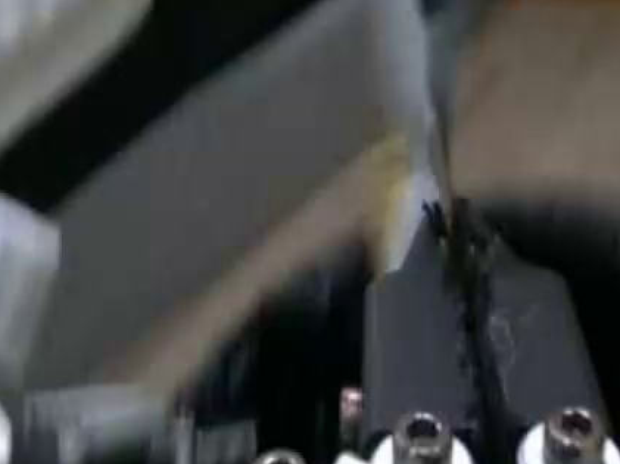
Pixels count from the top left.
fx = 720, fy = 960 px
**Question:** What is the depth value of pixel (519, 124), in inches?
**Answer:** 42.1 inches.

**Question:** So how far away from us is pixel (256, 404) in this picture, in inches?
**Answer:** 12.7 inches.

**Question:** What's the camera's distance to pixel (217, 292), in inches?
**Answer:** 40.0 inches.

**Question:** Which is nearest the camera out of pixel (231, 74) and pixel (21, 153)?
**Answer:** Pixel (21, 153).

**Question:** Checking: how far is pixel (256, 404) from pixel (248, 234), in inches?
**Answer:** 28.7 inches.

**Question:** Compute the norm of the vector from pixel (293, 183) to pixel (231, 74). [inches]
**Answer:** 6.2 inches.

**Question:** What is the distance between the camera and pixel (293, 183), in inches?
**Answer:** 42.3 inches.

